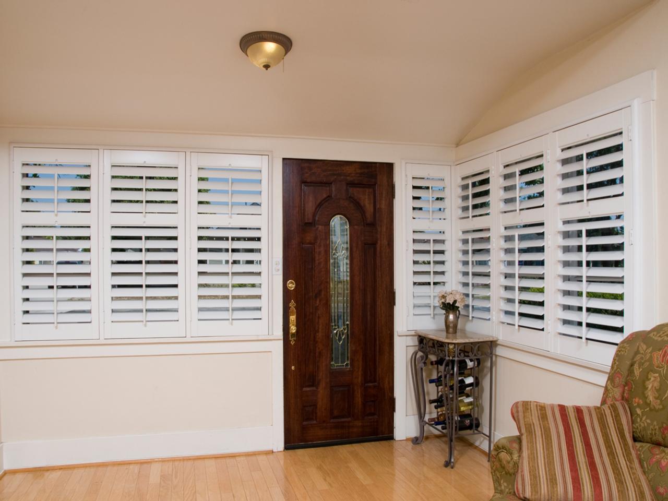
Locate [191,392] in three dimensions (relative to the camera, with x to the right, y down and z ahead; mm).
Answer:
(-1025, 1021, 3523)

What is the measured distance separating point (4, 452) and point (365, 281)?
2.75m

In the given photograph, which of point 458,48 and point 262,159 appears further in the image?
point 262,159

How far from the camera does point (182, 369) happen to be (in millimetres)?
3512

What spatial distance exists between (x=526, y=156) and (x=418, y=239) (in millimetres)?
1074

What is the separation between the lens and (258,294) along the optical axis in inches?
142

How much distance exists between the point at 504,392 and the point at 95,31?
332cm

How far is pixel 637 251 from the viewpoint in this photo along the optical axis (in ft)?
7.73

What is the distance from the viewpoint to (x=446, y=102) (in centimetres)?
343

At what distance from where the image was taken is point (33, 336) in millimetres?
3336

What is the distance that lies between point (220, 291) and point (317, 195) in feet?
3.35

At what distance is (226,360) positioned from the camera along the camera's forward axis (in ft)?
11.7

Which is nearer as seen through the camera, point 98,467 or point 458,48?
point 458,48

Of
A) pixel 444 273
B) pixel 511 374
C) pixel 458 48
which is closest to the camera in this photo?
pixel 458 48

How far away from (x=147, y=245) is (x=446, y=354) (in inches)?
87.7

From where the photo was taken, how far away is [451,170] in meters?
3.98

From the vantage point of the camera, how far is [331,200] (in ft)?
12.4

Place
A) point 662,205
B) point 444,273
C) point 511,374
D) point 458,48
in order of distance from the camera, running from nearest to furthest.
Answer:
point 662,205, point 458,48, point 511,374, point 444,273

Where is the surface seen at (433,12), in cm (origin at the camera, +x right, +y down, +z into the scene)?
(50, -118, 243)

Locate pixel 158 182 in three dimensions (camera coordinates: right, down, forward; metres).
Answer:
(-1.25, -0.48, 3.50)

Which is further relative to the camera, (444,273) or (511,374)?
(444,273)

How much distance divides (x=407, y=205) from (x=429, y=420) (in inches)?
64.8

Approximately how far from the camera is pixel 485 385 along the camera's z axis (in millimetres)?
3623
